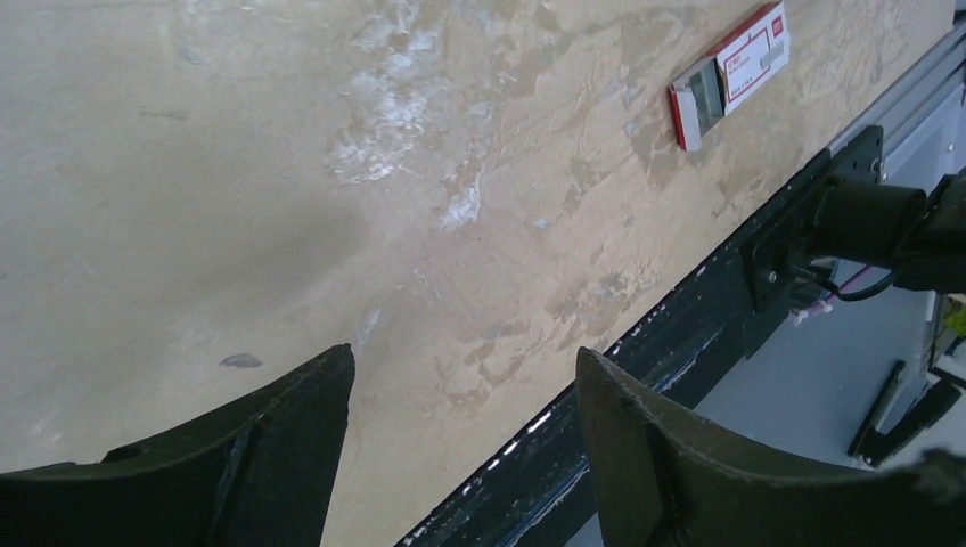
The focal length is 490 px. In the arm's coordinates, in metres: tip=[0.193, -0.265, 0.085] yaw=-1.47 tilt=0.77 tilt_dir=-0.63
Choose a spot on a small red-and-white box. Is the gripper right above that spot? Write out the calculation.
Small red-and-white box: pixel (750, 56)
Where the gripper would land: (372, 290)
Gap right in the image ≈ 0.236 m
Gap up in the image ≈ 0.111 m
Image right, in the arm's axes = (cos(yaw), sin(yaw)) = (cos(-1.47), sin(-1.47)) = (0.101, -0.995)
Image up, in the arm's axes = (-sin(yaw), cos(yaw)) = (0.995, 0.101)
Move = gap right * image right + gap up * image up = 0.236 * (0.101, -0.995) + 0.111 * (0.995, 0.101) = (0.134, -0.224) m
New position = tip + move = (0.193, -0.265) + (0.134, -0.224) = (0.327, -0.489) m
Distance to move = sqrt(0.134^2 + (-0.224)^2) = 0.261 m
Lined up (within 0.02 m)? 0.261 >= 0.02, so no
